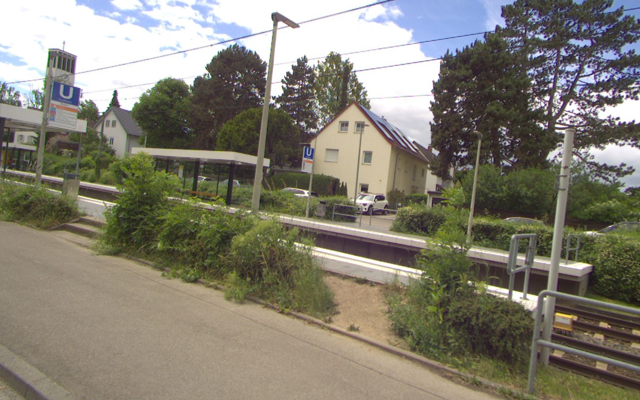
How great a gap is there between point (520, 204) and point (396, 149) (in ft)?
50.2

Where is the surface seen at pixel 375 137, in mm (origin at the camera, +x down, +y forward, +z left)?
(-5545, 37350, -5124)

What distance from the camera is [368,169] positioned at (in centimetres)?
3747

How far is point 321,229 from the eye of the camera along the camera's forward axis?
1649cm

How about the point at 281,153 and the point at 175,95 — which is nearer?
the point at 281,153

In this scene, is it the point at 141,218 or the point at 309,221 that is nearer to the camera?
the point at 141,218

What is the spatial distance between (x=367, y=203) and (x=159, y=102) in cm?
3074

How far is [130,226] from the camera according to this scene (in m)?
7.53

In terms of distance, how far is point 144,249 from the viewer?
7.49 m

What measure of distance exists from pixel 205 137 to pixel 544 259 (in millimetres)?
39677

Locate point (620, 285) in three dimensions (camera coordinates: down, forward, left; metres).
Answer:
(2.52, 11.92, -9.16)

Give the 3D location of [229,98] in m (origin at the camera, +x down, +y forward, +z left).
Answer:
(-12.48, 52.76, 11.42)

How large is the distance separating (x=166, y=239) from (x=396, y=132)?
4011 cm

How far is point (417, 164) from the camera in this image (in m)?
43.7

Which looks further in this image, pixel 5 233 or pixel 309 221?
pixel 309 221

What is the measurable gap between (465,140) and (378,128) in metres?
8.66

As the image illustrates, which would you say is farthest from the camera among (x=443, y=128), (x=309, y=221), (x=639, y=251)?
(x=443, y=128)

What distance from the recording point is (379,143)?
37089 millimetres

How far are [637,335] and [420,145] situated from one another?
170 ft

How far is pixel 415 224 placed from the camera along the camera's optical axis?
17.6 metres

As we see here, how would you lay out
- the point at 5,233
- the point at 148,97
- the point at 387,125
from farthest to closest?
1. the point at 148,97
2. the point at 387,125
3. the point at 5,233

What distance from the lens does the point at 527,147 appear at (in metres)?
30.7

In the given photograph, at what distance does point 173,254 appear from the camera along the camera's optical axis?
276 inches
